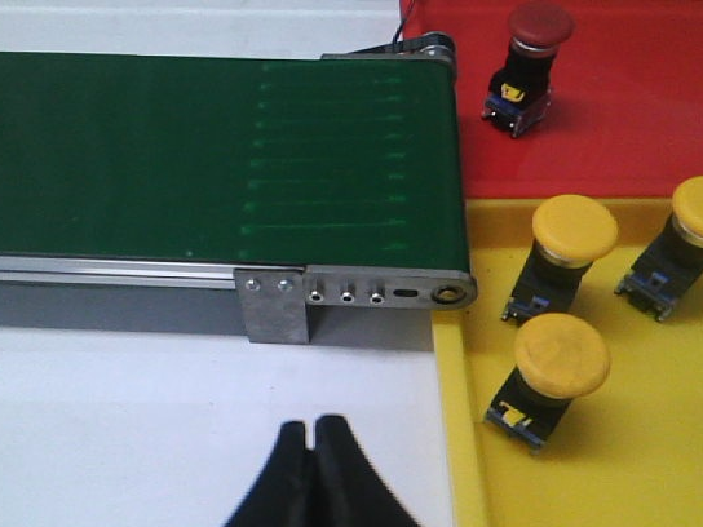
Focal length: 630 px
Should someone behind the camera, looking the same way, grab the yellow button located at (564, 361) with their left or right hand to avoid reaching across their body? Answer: Right
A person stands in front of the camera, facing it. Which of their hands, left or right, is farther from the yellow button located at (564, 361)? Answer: Right
